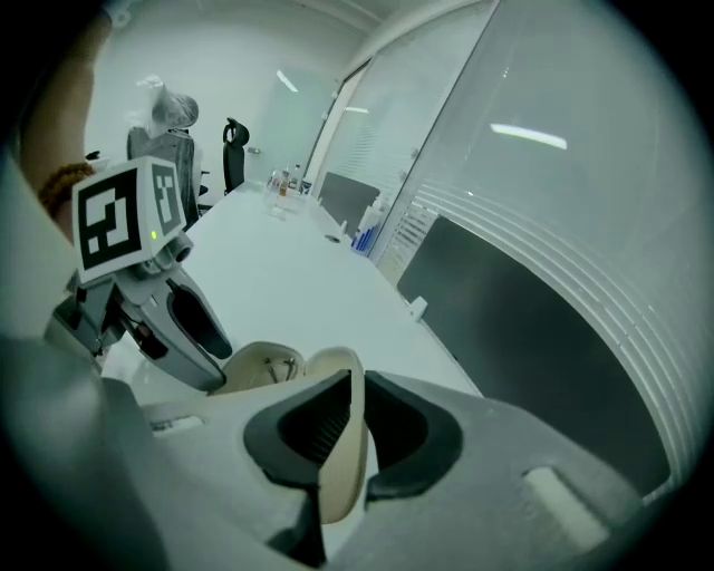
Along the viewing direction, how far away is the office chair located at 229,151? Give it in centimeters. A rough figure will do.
64 cm
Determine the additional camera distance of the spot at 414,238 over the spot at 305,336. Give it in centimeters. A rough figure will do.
24 cm
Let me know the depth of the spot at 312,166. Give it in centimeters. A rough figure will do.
187 cm
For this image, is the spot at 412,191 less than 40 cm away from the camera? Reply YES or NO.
NO
